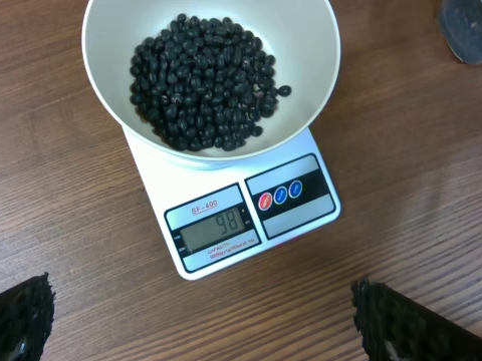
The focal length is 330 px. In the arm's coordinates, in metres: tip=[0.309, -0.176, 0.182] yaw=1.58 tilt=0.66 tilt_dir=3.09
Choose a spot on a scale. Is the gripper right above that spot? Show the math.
Scale: pixel (232, 209)
Spot straight below the gripper: (200, 266)
Error right in the image ≈ 0.026 m
Error up in the image ≈ 0.047 m
Image right, in the arm's axes = (cos(yaw), sin(yaw)) = (cos(1.58), sin(1.58)) = (-0.009, 1.000)
Image up, in the arm's axes = (-sin(yaw), cos(yaw)) = (-1.000, -0.009)
Move = error right × image right + error up × image up = 0.026 × (-0.009, 1.000) + 0.047 × (-1.000, -0.009) = (-0.047, 0.026) m
Goal = tip + move = (0.309, -0.176) + (-0.047, 0.026) = (0.262, -0.150) m
Length of the move = √((-0.047)² + 0.026²) = 0.054 m
Lined up (within 0.02 m)? 0.054 ≥ 0.02, so no
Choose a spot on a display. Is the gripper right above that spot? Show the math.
Display: pixel (221, 226)
Spot straight below the gripper: (200, 266)
Error right in the image ≈ 0.017 m
Error up in the image ≈ 0.032 m
Image right, in the arm's axes = (cos(yaw), sin(yaw)) = (cos(1.58), sin(1.58)) = (-0.009, 1.000)
Image up, in the arm's axes = (-sin(yaw), cos(yaw)) = (-1.000, -0.009)
Move = error right × image right + error up × image up = 0.017 × (-0.009, 1.000) + 0.032 × (-1.000, -0.009) = (-0.032, 0.017) m
Goal = tip + move = (0.309, -0.176) + (-0.032, 0.017) = (0.277, -0.159) m
Length of the move = √((-0.032)² + 0.017²) = 0.036 m
Lined up (within 0.02 m)? 0.036 ≥ 0.02, so no
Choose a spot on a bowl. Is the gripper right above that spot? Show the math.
Bowl: pixel (294, 25)
Spot straight below the gripper: (200, 266)
Error right in the image ≈ 0.070 m
Error up in the image ≈ 0.183 m
Image right, in the arm's axes = (cos(yaw), sin(yaw)) = (cos(1.58), sin(1.58)) = (-0.009, 1.000)
Image up, in the arm's axes = (-sin(yaw), cos(yaw)) = (-1.000, -0.009)
Move = error right × image right + error up × image up = 0.070 × (-0.009, 1.000) + 0.183 × (-1.000, -0.009) = (-0.184, 0.068) m
Goal = tip + move = (0.309, -0.176) + (-0.184, 0.068) = (0.125, -0.108) m
Length of the move = √((-0.184)² + 0.068²) = 0.196 m
Lined up (within 0.02 m)? 0.196 ≥ 0.02, so no
